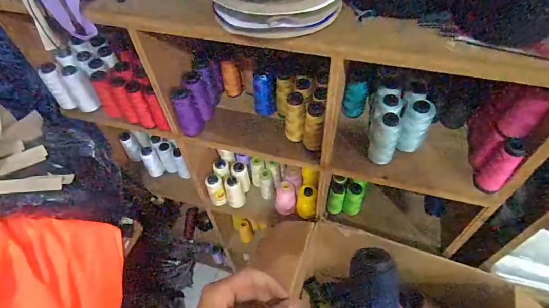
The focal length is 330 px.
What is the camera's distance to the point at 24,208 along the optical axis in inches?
28.90

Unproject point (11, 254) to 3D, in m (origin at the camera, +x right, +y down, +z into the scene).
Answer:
(-0.538, 0.205, 0.679)

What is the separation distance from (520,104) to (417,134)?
0.170 m

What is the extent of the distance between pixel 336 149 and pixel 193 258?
96.4cm

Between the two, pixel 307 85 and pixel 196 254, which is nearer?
pixel 307 85

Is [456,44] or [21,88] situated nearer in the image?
[456,44]

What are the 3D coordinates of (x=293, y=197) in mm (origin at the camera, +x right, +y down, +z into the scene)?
(54, 126, 949)

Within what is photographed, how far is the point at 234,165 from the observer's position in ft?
3.179

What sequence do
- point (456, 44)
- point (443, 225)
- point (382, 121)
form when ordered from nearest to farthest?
1. point (456, 44)
2. point (382, 121)
3. point (443, 225)

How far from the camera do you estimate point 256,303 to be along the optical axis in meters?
0.346

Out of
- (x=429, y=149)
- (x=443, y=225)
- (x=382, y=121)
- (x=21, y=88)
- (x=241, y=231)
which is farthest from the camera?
(x=241, y=231)

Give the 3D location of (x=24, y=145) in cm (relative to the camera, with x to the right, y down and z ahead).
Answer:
(-57.7, -2.1, 76.7)

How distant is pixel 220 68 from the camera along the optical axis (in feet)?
2.517

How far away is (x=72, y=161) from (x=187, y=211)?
55.6 cm

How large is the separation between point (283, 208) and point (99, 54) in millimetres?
608

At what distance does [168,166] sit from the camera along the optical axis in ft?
3.434

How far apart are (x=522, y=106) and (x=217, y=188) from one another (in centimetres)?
71.6

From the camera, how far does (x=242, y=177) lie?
0.948 m

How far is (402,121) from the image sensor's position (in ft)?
2.058

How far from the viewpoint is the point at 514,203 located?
66.8cm

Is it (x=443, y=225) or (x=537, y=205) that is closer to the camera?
(x=537, y=205)

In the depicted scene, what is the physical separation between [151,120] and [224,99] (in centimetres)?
17.6

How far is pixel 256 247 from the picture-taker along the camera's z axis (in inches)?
44.06
